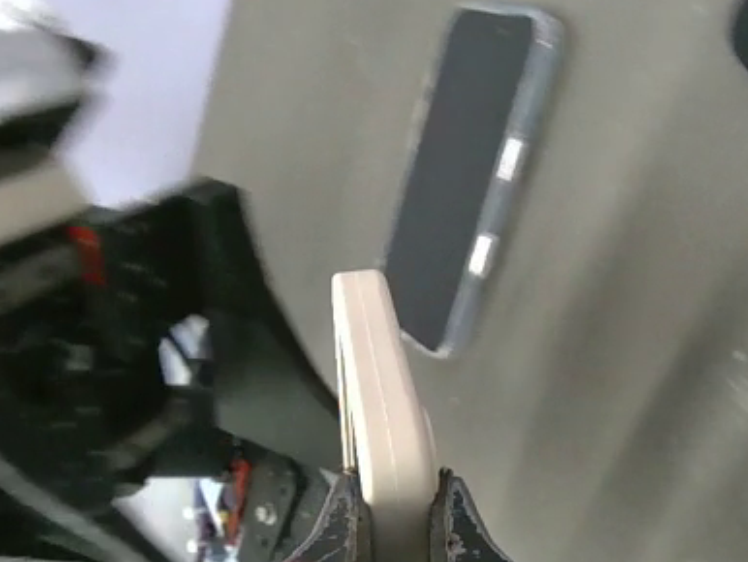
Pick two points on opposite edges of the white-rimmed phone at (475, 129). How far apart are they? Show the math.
Real span ≈ 14.9 cm
Opposite edges: (410, 339), (514, 6)
Span in the image = sqrt((514 - 410)^2 + (339 - 6)^2) = 349 px
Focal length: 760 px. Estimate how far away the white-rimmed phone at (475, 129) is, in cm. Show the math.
Depth = focal length * real span / span in the image = 760 * 14.9 / 349 = 32.4 cm
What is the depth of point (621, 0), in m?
0.277
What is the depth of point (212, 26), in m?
0.645
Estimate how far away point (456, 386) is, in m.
0.345
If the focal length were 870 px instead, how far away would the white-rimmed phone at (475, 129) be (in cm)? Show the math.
Depth = focal length * real span / span in the image = 870 * 14.9 / 349 = 37.1 cm
